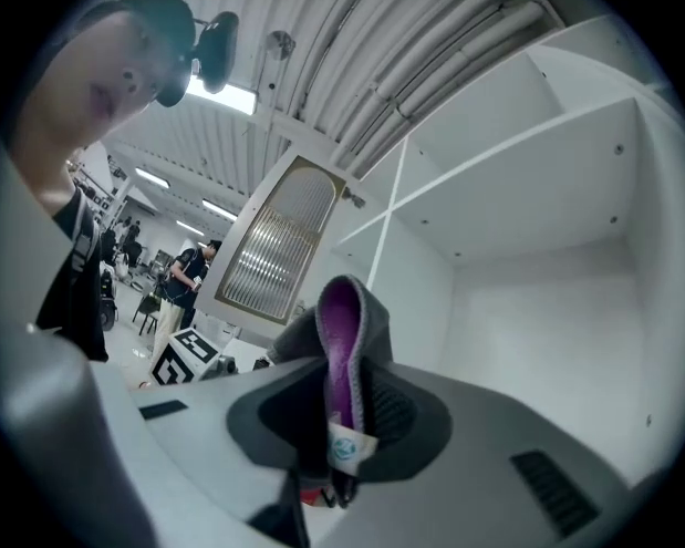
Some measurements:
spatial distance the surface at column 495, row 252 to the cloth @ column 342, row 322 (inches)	14.4
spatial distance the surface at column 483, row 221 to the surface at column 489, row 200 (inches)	1.9
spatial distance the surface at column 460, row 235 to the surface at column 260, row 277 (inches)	19.4
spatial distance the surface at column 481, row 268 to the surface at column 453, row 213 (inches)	7.1
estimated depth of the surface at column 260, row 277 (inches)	17.5
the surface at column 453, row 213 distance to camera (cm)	23.6
